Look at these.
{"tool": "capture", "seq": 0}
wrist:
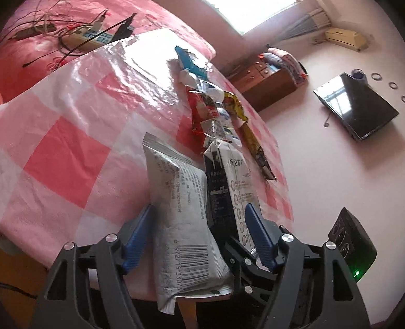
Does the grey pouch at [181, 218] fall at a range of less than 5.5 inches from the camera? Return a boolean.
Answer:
true
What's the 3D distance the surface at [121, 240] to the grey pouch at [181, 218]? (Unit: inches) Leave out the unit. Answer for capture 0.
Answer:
1.7
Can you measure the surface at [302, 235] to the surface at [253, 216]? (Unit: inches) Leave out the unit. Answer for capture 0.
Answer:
33.5
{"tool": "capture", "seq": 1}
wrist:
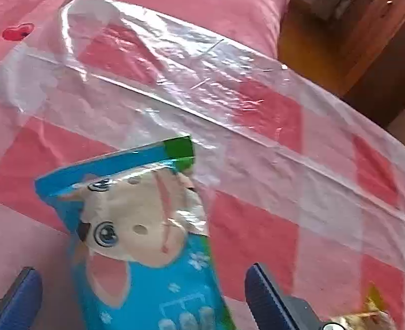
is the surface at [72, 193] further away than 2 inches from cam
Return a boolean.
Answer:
true
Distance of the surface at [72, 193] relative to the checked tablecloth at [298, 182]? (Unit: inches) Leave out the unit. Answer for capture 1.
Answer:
5.6
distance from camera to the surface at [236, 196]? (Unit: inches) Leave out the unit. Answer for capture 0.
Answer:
5.9
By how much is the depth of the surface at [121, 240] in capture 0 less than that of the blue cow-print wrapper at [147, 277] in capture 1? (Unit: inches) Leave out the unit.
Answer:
1.1
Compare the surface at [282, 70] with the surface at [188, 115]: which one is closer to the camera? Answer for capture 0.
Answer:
surface at [188, 115]
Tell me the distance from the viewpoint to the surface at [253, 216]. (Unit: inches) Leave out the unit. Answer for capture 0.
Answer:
3.8
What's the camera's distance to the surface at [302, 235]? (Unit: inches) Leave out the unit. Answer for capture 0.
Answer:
26.8
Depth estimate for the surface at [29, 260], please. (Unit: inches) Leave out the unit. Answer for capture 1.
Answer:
4.5
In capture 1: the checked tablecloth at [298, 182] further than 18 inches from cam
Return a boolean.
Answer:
false
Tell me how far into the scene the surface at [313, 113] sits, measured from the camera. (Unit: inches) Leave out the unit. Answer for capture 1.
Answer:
9.6
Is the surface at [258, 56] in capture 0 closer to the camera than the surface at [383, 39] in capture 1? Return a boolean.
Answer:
false
